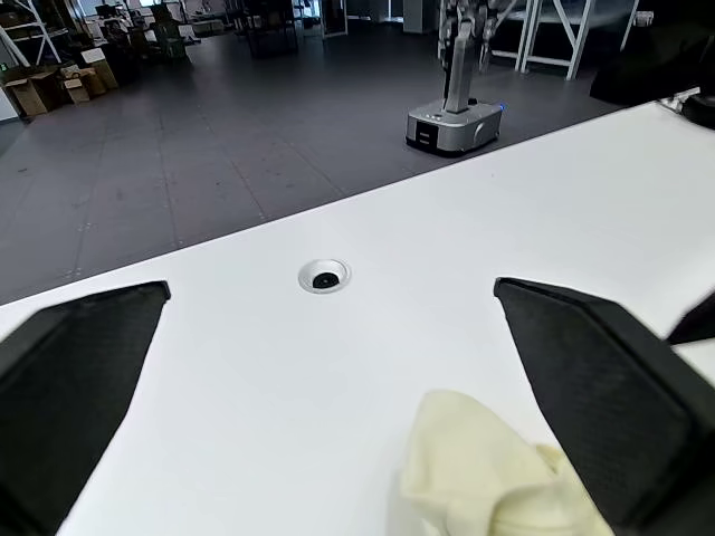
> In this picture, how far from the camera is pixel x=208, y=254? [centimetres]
43.9 cm
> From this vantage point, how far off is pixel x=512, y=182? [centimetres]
54.3 cm
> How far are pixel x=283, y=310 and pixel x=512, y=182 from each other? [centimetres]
42.1 cm
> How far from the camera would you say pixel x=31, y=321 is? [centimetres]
6.3 cm
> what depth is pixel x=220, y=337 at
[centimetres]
33.8 cm
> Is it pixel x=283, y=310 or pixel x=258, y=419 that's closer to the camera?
pixel x=258, y=419
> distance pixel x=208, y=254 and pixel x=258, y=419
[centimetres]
25.1 cm
